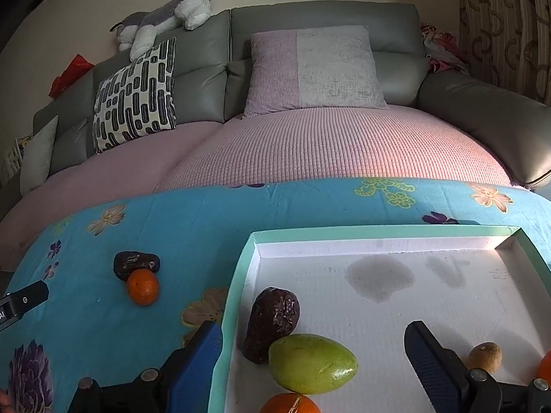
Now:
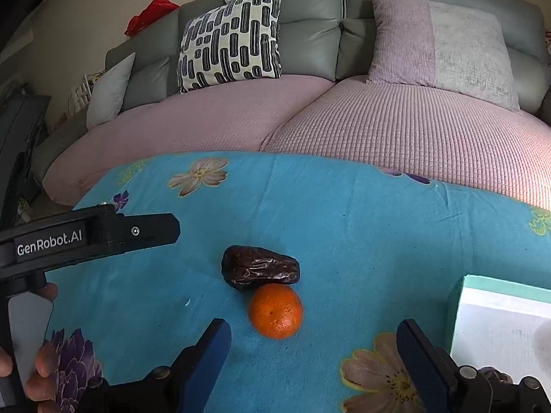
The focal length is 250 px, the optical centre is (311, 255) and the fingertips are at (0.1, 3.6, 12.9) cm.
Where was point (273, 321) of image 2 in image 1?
[138, 290]
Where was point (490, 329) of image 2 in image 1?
[295, 271]
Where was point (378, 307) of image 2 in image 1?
[207, 273]
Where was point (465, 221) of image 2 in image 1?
[283, 204]
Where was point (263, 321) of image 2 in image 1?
[133, 291]
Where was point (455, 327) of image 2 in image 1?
[248, 274]
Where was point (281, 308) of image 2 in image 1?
[143, 281]
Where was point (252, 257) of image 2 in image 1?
[127, 256]
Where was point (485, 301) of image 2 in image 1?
[285, 252]
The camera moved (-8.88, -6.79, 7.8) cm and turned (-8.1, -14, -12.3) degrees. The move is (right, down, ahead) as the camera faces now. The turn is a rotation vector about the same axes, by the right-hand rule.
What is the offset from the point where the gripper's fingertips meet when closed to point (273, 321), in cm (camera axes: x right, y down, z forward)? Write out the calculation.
Match in image 1: (138, 290)
Lens distortion: large, but it has little effect on this depth
With the camera's turn undone = (138, 290) rotated by (8.1, 14, 12.3) degrees = (217, 226)
Shift in y = 226 - 321 = -95 px
Pixels from centre = 226 - 255 = -29 px
Depth = (focal length × move down - pixels from centre × move ahead) / shift = (250 × (-6.79) - (-29) × 7.8) / (-95) = (-1697.5 - (-226.2)) / (-95) = -1471.3 / (-95) = 15.5 cm
Right of the camera ≈ -2.5 cm
Down from the camera ≈ 4.2 cm
From the fingertips = (right, down, depth) - fingertips = (-2.5, 4.2, 15.5) - (0.1, 3.6, 12.9) = (-2.6, 0.6, 2.6) cm
Between the fingers? no
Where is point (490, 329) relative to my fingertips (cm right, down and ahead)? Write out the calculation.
Match in image 1: (295, 271)
Lens distortion: too large to triangulate
Depth by eye ≈ 14.0 cm
Right of the camera ≈ 12.8 cm
Down from the camera ≈ 5.3 cm
From the fingertips = (right, down, depth) - fingertips = (12.8, 5.3, 14.0) - (0.1, 3.6, 12.9) = (12.7, 1.7, 1.1) cm
Between the fingers? no
